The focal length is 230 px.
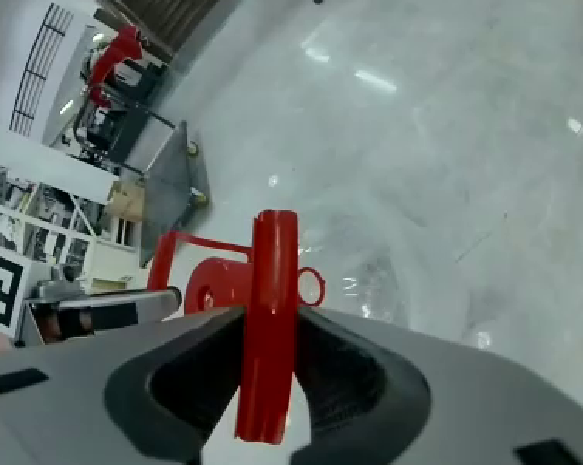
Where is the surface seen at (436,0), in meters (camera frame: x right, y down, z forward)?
(0.613, -0.886, 0.580)

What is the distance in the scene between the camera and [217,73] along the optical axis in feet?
5.060

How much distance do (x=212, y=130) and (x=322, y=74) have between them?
3.022ft

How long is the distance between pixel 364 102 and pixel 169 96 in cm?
165.2

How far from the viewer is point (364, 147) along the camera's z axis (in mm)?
703

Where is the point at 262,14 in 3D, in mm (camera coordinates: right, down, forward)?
(-196, -1630, 1292)

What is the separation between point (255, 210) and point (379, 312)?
61.9 centimetres

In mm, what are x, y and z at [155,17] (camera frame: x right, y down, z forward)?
(-2241, -3509, 2495)

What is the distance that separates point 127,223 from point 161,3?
3733 millimetres

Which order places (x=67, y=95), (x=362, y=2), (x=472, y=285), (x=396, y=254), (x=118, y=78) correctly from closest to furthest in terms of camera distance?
(x=472, y=285), (x=396, y=254), (x=362, y=2), (x=118, y=78), (x=67, y=95)

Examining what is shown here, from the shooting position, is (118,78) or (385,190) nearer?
(385,190)

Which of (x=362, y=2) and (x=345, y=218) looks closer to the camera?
(x=345, y=218)

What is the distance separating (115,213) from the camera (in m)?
1.867

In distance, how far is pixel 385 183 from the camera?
25.01 inches

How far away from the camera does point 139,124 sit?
50.62 inches

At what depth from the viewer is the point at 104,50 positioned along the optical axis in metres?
1.770

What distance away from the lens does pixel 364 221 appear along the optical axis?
65.6cm

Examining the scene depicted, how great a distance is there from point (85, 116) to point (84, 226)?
8.860 ft

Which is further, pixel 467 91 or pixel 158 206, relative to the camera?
pixel 158 206

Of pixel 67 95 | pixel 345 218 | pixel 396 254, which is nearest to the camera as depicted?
pixel 396 254

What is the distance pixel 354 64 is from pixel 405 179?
0.583 meters

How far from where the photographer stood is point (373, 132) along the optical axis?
691mm

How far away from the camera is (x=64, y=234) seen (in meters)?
1.477
